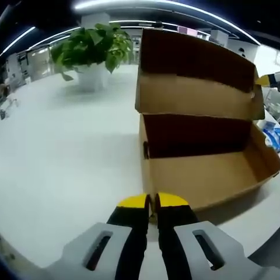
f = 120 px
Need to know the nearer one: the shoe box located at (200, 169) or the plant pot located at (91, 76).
The shoe box
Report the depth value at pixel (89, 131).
Approx. 30.0 centimeters
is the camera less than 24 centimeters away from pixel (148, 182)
Yes
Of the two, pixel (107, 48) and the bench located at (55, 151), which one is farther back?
Pixel (107, 48)
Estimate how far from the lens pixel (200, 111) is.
Approx. 20.6 centimeters
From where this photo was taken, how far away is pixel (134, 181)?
Approx. 21.1 centimeters
